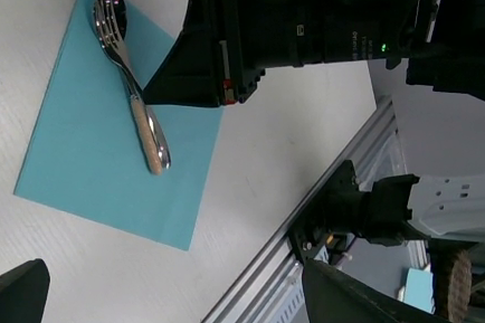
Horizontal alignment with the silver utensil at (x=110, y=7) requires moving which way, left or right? left
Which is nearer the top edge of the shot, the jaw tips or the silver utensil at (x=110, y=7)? the silver utensil at (x=110, y=7)
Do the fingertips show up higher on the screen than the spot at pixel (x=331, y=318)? yes
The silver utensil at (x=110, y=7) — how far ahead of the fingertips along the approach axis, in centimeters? 28.4
